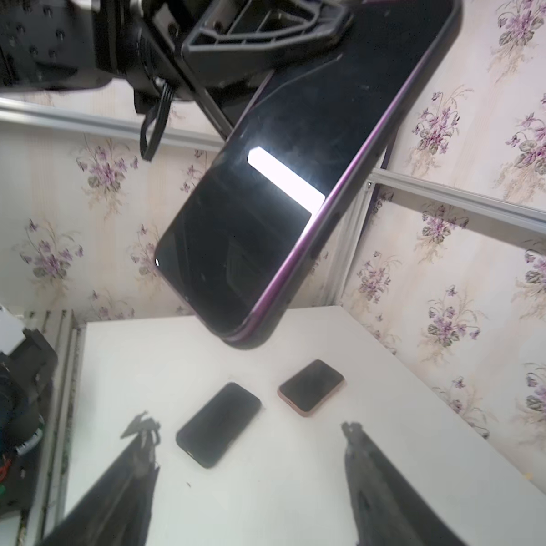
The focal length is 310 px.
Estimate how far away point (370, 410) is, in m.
0.59
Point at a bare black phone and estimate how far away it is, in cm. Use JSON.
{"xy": [207, 435], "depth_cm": 47.5}
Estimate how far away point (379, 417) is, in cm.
58.2
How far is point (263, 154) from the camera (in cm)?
13.1
